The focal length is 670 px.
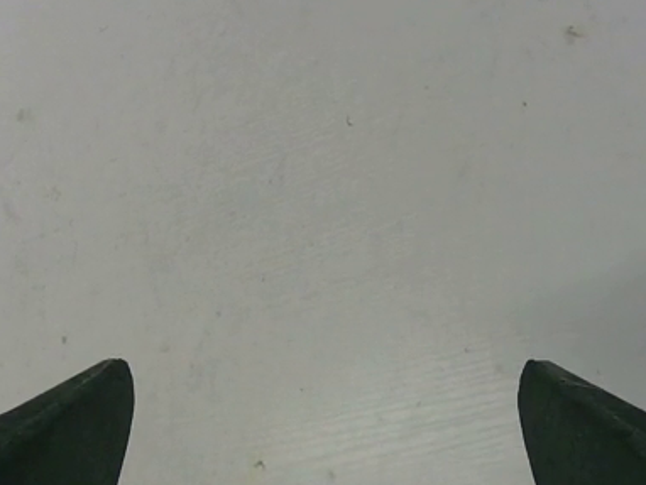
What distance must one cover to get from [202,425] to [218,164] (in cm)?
18.0

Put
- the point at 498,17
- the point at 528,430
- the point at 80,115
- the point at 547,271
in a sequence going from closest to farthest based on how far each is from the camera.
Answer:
the point at 528,430, the point at 547,271, the point at 498,17, the point at 80,115

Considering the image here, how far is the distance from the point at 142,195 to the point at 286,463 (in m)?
0.231

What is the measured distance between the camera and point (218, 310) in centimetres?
43.2

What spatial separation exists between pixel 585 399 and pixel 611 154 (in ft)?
0.927

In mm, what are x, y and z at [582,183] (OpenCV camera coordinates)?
(141, -32, 361)

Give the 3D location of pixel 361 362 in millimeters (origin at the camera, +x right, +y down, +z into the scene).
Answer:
(22, 69, 378)

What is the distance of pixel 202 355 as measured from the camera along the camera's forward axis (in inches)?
16.73

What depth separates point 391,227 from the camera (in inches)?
15.76

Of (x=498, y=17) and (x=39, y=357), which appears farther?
(x=39, y=357)

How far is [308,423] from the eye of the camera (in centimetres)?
37.8

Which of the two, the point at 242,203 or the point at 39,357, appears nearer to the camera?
the point at 242,203

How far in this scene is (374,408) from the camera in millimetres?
365

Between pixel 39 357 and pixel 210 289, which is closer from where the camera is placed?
pixel 210 289

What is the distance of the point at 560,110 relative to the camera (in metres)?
0.382

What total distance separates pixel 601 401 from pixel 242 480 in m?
0.308

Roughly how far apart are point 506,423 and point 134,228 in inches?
11.64

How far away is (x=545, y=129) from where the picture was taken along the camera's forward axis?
0.382m

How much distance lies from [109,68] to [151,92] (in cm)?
5.9

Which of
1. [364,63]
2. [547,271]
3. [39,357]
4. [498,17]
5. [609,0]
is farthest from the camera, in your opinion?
[39,357]

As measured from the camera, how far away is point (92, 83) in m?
0.564

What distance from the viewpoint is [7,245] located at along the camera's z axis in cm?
54.0

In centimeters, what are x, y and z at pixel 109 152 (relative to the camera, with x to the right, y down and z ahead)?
(-16.6, -6.9, 52.7)
